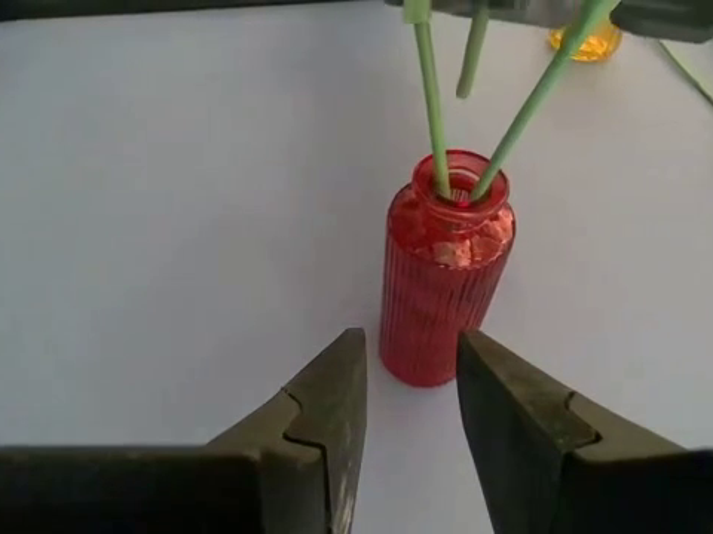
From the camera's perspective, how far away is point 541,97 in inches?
5.52

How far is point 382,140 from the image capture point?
384 mm

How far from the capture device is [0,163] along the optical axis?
370 mm

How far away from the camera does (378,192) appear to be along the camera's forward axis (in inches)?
13.78

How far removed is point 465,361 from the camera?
96 millimetres

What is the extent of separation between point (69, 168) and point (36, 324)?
0.137 m

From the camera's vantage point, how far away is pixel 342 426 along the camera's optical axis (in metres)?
0.068

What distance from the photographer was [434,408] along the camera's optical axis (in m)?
0.256

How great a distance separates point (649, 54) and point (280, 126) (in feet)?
1.202

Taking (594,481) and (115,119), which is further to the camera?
(115,119)

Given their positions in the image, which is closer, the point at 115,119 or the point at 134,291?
the point at 134,291

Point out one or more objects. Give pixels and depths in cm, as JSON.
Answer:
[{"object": "vase", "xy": [438, 275], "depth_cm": 17.8}]

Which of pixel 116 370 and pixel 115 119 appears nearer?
pixel 116 370

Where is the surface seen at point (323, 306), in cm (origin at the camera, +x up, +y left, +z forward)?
(-2.4, 2.0, 29.4)

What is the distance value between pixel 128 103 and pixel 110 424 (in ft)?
0.927

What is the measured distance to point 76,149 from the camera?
37.9cm

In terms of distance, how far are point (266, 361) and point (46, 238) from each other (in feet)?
0.600

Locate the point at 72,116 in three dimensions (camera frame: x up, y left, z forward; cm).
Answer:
(12.6, 23.7, 40.3)
